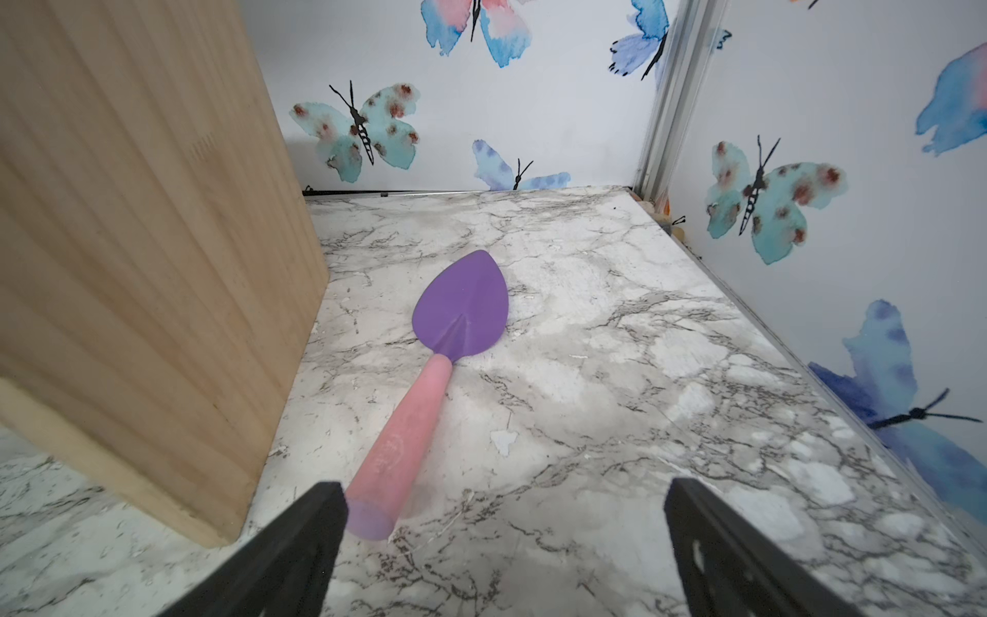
Input: With two side-by-side cameras at this spot, which would have the bigger pixel offset between views: the pink handle or the purple trowel?
Output: the pink handle
Input: After mirroring the image left-to-right, which would appear higher, the pink handle or the purple trowel?
Output: the purple trowel
Input: With view-space z negative in front of the camera, would the pink handle or the purple trowel have a z of greater magnitude? Answer the purple trowel or the pink handle.
Output: the purple trowel
